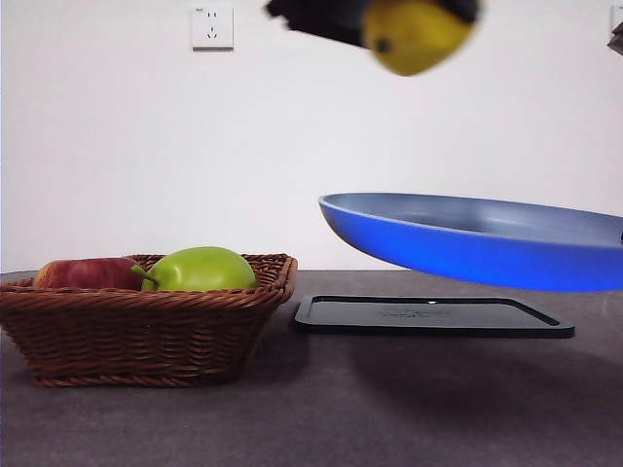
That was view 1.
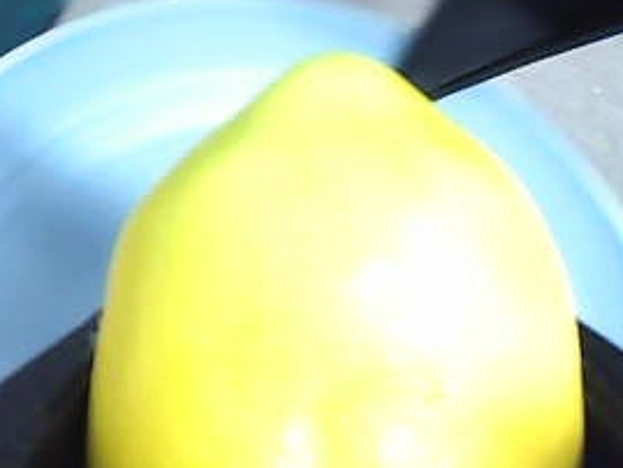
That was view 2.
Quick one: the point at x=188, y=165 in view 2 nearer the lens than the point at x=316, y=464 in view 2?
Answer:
No.
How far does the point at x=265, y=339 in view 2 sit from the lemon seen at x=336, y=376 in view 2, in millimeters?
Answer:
7mm.
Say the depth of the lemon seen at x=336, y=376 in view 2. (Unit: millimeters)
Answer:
90mm.
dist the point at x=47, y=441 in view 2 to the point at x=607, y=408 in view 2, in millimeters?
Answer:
53mm.
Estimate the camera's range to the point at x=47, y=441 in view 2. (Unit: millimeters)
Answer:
101mm.
